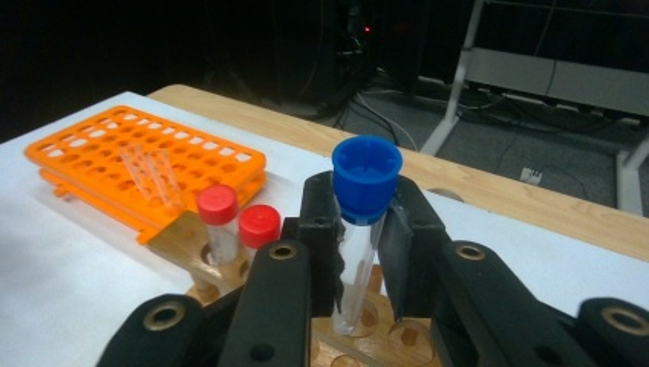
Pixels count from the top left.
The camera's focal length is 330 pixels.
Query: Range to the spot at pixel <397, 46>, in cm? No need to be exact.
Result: 176 cm
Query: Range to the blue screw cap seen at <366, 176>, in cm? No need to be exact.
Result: 7 cm
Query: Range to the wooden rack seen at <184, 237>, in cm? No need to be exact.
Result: 21 cm
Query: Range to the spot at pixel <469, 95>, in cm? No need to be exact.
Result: 194 cm
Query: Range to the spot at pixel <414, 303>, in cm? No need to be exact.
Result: 8 cm
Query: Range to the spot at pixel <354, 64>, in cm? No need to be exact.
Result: 185 cm
